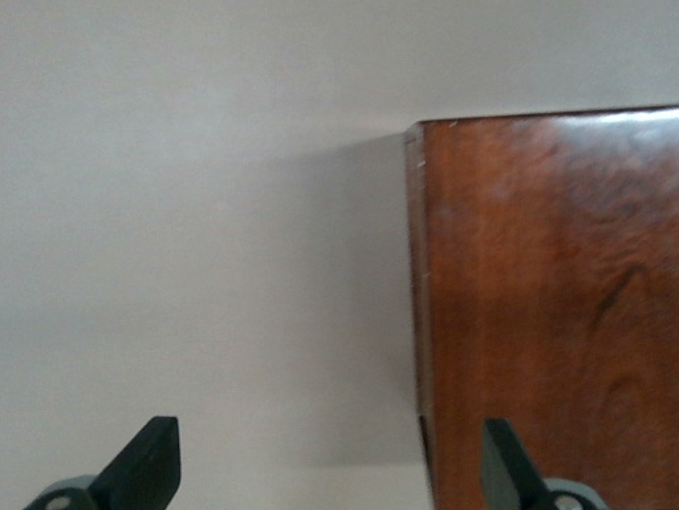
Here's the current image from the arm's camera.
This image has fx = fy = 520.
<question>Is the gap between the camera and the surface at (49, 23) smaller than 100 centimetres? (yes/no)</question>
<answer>Yes</answer>
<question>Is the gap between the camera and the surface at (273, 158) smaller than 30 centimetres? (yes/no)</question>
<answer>No</answer>
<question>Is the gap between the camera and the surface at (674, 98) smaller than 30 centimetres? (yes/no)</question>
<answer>No</answer>
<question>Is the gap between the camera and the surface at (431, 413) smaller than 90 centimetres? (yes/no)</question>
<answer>Yes</answer>
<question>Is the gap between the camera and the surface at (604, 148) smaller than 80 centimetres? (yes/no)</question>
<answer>Yes</answer>
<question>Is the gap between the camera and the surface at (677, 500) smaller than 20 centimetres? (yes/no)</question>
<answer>No</answer>
